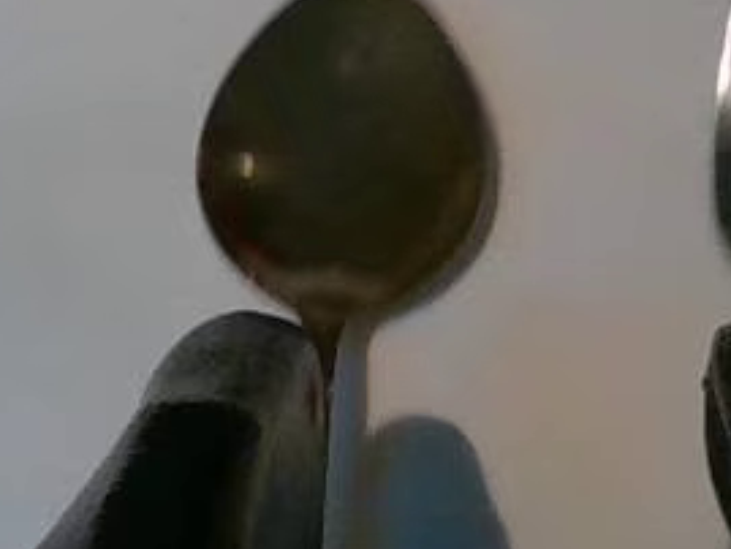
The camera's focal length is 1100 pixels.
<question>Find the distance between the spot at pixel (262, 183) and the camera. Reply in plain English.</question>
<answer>The camera is 6.1 inches from the spot at pixel (262, 183).</answer>
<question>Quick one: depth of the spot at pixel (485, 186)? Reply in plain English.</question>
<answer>I'd say 6.4 inches.</answer>
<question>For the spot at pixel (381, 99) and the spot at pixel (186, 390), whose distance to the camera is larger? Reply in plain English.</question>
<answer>Looks like the spot at pixel (381, 99).</answer>
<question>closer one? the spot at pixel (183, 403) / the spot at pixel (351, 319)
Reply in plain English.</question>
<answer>Going with the spot at pixel (183, 403).</answer>
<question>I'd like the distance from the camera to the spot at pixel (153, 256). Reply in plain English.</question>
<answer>6.0 inches.</answer>
